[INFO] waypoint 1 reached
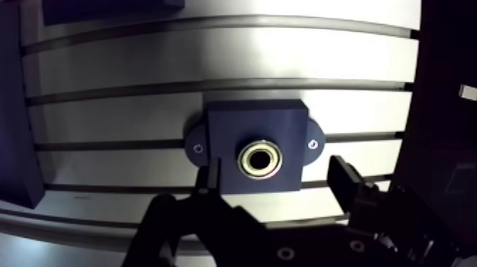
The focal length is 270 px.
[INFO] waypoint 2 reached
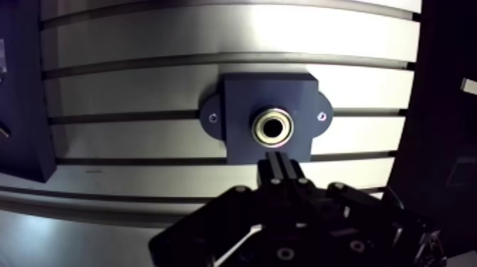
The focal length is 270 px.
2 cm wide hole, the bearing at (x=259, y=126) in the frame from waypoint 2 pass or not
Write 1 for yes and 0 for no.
0

